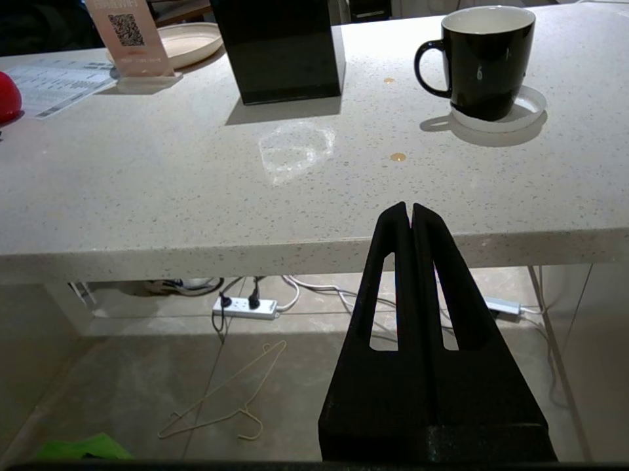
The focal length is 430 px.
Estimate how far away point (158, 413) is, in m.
1.20
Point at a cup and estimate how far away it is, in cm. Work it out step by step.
Pixel: (487, 59)
Edges: (422, 45), (526, 69)
Size in the image = √((526 − 422)² + (69 − 45)²) = 107 px
Actual size ≈ 10.8 cm
Depth = focal length × actual size ÷ size in the image = 430 × 10.8 ÷ 107 = 43.4 cm
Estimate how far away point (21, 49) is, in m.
0.91
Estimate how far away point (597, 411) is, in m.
0.91
